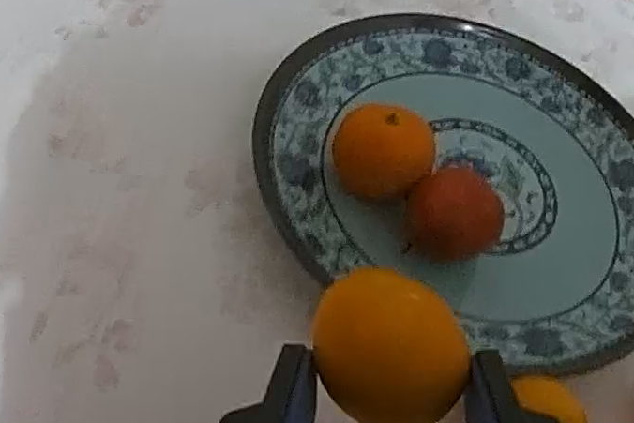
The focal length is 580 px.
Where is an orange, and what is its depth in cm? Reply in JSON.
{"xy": [390, 347], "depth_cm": 10.8}
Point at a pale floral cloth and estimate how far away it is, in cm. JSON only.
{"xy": [52, 276], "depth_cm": 16.2}
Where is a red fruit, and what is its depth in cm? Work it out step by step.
Pixel: (453, 216)
Opposite edges: (406, 212), (504, 212)
Apparent size = 504 − 406 = 98 px
Actual size ≈ 3.2 cm
Depth = focal length × actual size / apparent size = 580 × 3.2 / 98 = 18.9 cm
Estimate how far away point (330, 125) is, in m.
0.220
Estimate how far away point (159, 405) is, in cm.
14.8
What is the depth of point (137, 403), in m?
0.147
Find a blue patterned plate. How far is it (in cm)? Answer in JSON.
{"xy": [583, 271], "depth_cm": 20.8}
